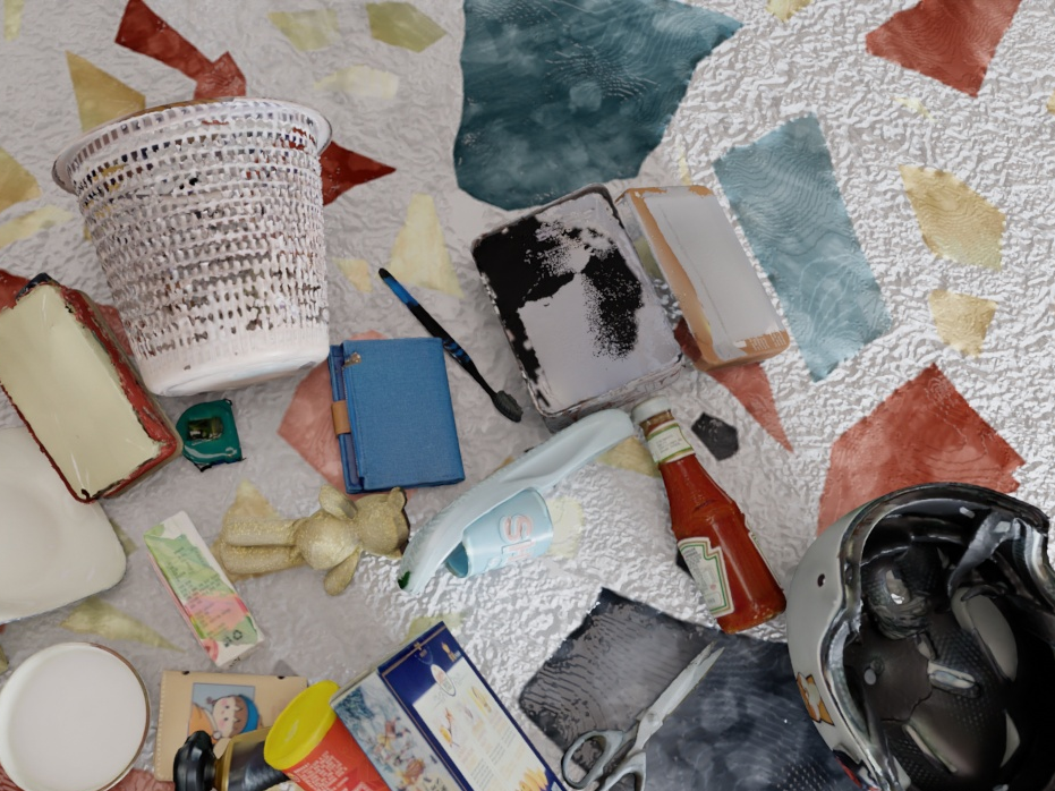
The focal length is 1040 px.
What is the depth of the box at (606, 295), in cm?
90.6
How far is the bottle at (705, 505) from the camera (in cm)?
87.8
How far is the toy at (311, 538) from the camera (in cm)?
84.2
